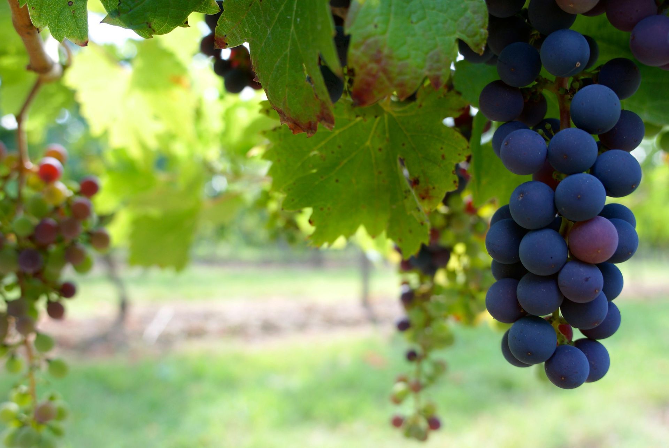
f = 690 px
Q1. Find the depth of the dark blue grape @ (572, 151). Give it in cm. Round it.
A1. 19 cm

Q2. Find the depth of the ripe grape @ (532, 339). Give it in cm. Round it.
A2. 19 cm

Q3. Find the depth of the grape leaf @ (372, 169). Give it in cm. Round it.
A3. 27 cm

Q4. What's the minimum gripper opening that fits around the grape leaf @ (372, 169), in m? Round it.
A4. 0.08 m

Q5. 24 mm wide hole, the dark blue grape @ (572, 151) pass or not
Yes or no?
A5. Yes

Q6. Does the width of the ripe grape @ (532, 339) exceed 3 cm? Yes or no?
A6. No

